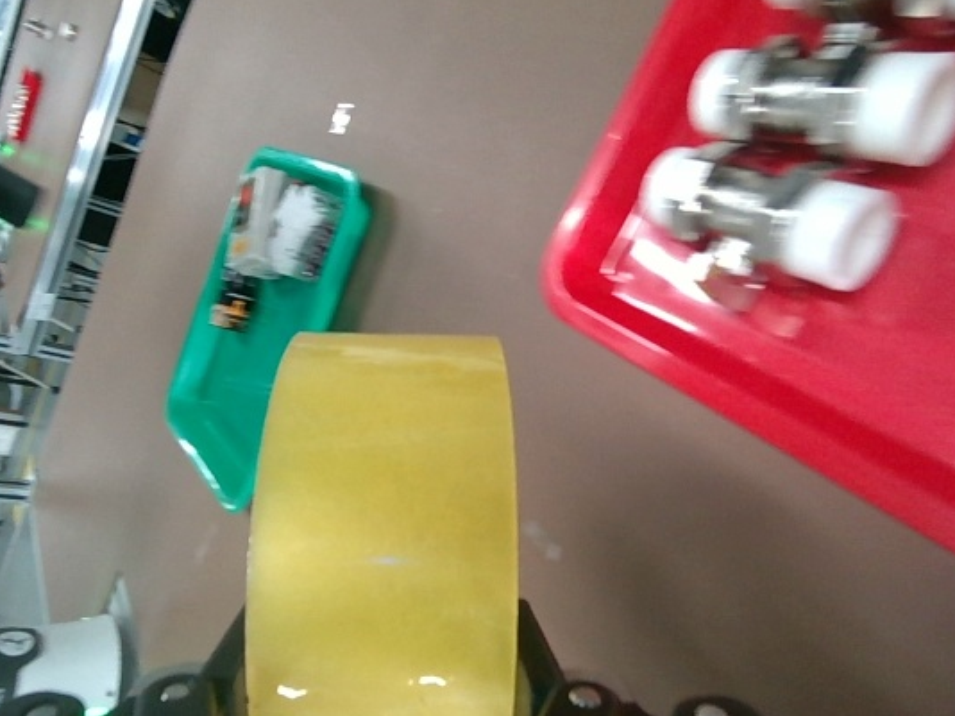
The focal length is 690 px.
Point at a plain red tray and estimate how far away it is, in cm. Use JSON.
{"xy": [878, 383], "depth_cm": 28.6}
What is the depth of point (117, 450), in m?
1.017
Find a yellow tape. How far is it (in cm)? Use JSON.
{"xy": [383, 539], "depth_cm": 13.2}
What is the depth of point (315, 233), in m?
0.613
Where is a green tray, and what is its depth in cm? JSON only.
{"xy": [228, 369], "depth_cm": 76.9}
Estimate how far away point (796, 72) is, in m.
0.288
